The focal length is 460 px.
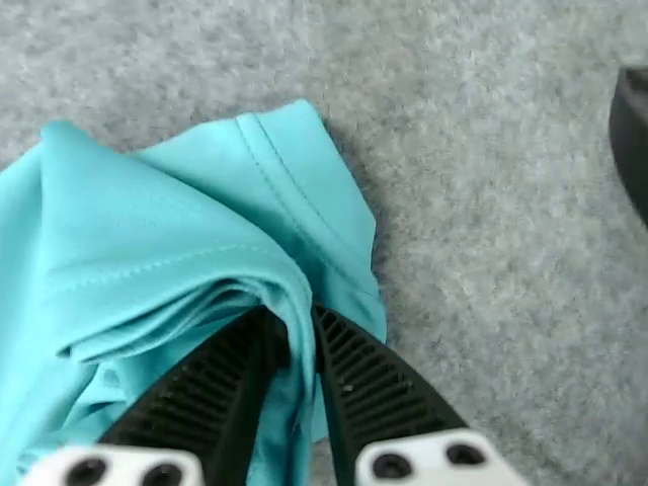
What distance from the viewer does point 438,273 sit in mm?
189

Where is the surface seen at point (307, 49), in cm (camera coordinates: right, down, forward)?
(-0.2, -7.7, 18.7)

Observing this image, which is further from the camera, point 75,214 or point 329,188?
point 329,188

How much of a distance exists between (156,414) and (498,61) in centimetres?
18.8

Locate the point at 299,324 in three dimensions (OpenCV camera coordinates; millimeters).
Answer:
(-3, 23, 120)

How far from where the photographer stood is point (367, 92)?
0.189 m

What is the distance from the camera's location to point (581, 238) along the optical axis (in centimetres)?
19.8

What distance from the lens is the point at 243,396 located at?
94mm

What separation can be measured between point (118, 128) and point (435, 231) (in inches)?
5.20

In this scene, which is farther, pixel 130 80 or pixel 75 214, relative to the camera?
pixel 130 80

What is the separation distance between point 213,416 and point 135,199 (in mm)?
70

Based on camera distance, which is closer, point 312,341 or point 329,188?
point 312,341

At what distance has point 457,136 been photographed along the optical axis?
193 mm

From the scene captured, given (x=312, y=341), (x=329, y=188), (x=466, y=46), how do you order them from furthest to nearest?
(x=466, y=46), (x=329, y=188), (x=312, y=341)

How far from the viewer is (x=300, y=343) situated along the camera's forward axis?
121 millimetres

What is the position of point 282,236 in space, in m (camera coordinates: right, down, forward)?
(-0.010, 0.000, 0.158)

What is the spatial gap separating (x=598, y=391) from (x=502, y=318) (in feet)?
0.174

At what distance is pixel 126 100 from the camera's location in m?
0.179

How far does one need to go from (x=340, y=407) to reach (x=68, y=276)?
8.0 cm

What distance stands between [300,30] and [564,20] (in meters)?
0.116

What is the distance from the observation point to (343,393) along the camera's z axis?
9.2 centimetres

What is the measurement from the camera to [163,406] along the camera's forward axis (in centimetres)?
8.7

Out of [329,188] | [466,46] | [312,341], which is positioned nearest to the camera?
[312,341]
